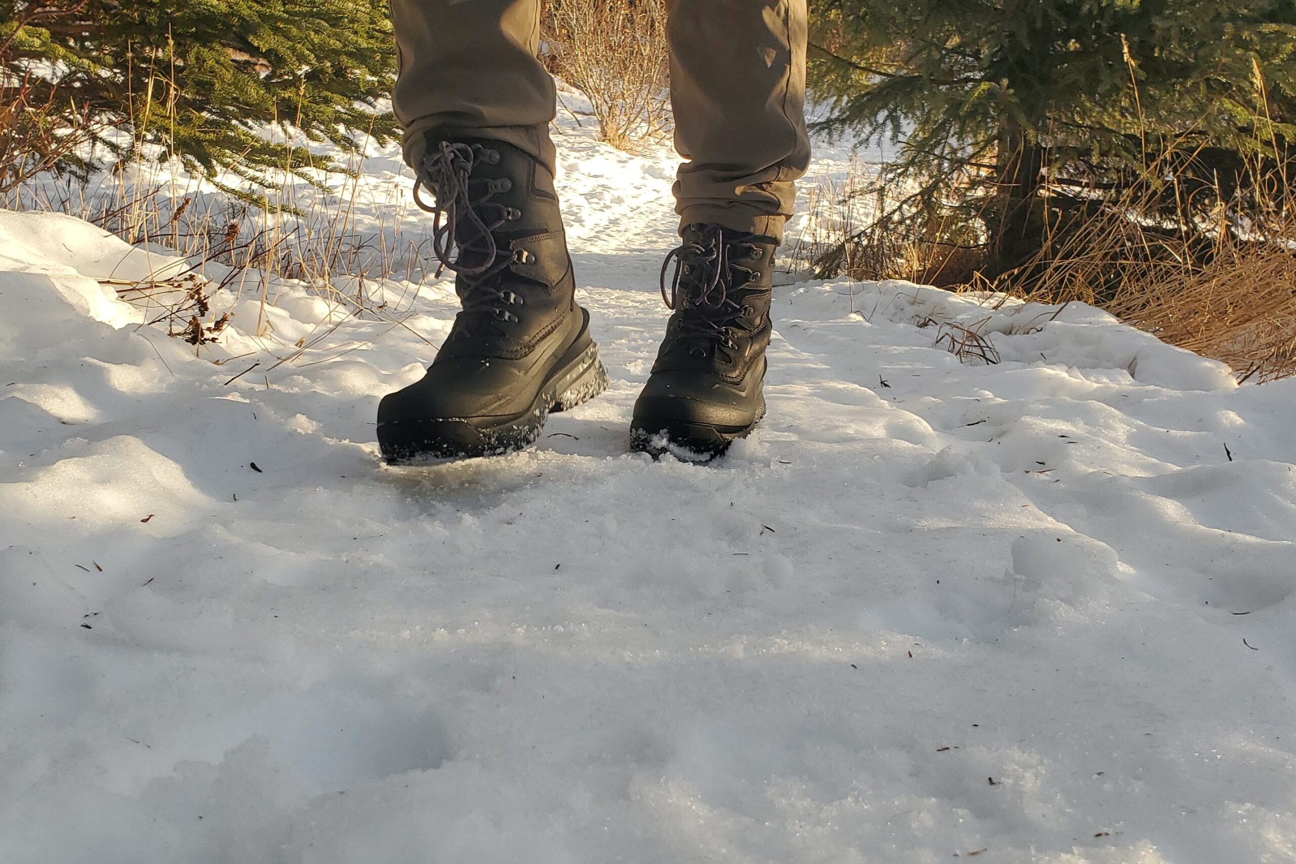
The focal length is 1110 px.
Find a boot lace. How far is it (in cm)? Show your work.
Location: (470, 225)
Edges: (446, 141), (496, 320)
Apparent size = sqrt((496 - 446)**2 + (320 - 141)**2) = 186 px
True size ~ 16.3 cm
Distance = focal length * true size / apparent size = 1110 * 16.3 / 186 = 97.3 cm
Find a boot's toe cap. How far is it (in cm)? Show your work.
Location: (696, 404)
Edges: (635, 403), (764, 404)
Apparent size = sqrt((764 - 635)**2 + (404 - 403)**2) = 129 px
True size ~ 11.6 cm
Distance = focal length * true size / apparent size = 1110 * 11.6 / 129 = 99.8 cm
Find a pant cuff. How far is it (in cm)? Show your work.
Location: (503, 133)
Edges: (405, 137), (552, 142)
Apparent size = sqrt((552 - 405)**2 + (142 - 137)**2) = 147 px
True size ~ 13.2 cm
Distance = focal length * true size / apparent size = 1110 * 13.2 / 147 = 99.7 cm
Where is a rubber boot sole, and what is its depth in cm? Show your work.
Location: (498, 430)
Edges: (387, 459), (607, 373)
Apparent size = sqrt((607 - 387)**2 + (459 - 373)**2) = 236 px
True size ~ 20.0 cm
Distance = focal length * true size / apparent size = 1110 * 20.0 / 236 = 94.1 cm
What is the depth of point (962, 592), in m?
0.768
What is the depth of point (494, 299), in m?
0.980
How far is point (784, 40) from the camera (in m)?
1.047
